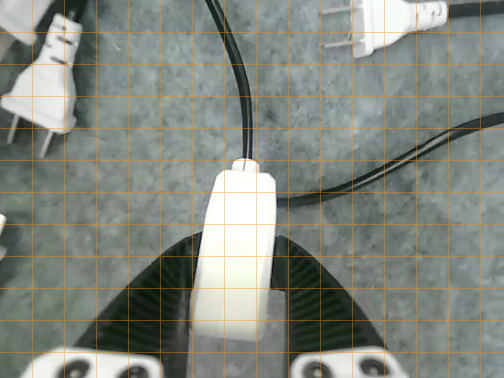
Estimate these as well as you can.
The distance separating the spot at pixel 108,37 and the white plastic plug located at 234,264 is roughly 10.0 centimetres.
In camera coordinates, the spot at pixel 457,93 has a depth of 16.6 centimetres.
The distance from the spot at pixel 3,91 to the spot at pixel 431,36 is 17.9 centimetres.
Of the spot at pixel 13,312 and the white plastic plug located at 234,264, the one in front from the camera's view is the white plastic plug located at 234,264.
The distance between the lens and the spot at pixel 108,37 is 13.8 centimetres.
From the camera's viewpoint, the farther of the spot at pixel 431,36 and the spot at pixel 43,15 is the spot at pixel 431,36.
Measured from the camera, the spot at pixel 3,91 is 13.7 centimetres away.
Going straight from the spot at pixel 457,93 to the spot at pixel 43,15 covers 17.5 centimetres.
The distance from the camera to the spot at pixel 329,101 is 15.7 centimetres.
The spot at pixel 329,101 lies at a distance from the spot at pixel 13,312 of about 16.8 centimetres.
